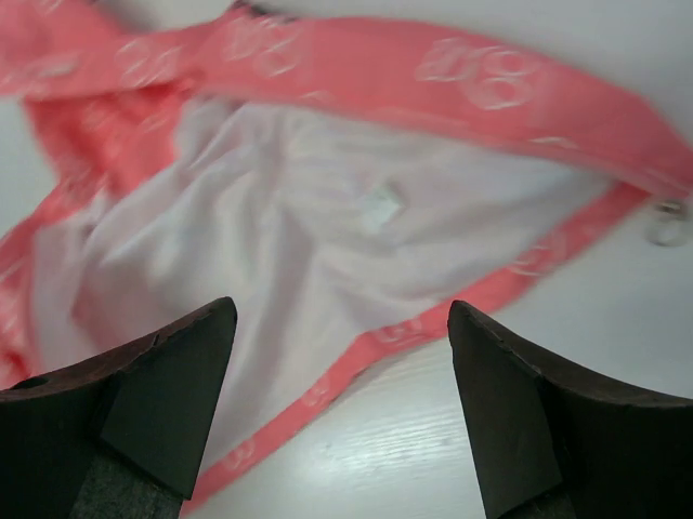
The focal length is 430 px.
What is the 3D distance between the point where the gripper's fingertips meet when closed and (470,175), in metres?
0.175

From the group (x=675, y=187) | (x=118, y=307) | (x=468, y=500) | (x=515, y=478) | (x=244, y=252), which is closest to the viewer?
(x=515, y=478)

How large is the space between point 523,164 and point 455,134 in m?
0.049

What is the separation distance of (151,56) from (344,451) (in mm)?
388

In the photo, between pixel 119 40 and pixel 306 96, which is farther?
pixel 119 40

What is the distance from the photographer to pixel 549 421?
0.235ft

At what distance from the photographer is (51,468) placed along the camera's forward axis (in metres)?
0.062

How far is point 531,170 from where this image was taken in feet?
0.901

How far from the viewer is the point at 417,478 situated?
324mm

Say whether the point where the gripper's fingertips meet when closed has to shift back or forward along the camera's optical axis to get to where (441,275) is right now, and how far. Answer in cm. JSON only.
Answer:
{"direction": "forward", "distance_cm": 16.1}

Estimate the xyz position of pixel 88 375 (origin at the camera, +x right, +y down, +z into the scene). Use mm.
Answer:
(-51, 23, 81)

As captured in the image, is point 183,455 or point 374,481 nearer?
point 183,455

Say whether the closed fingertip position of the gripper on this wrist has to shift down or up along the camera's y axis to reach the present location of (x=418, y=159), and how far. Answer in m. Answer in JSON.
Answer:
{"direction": "up", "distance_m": 0.087}

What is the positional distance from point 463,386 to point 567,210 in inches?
7.59

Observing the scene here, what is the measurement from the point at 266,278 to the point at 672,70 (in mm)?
331

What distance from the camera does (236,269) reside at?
38.7 cm

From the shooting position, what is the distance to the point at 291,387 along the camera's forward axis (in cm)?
37.0

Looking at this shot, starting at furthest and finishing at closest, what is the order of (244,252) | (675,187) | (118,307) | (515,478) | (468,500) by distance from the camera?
(118,307), (244,252), (468,500), (675,187), (515,478)

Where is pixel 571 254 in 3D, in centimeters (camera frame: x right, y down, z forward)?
(14.1, -0.2, 27.6)

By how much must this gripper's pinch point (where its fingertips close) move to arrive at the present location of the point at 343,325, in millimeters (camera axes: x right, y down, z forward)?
(-4, 38, 202)

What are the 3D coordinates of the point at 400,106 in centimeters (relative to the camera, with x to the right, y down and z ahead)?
(3.1, -10.5, 29.5)

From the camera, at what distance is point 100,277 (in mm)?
446

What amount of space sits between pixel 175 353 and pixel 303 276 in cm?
26.1

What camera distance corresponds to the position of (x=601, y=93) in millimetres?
252

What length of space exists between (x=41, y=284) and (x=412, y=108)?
1.441ft

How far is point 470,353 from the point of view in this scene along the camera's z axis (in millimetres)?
121

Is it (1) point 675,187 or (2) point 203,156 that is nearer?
(1) point 675,187
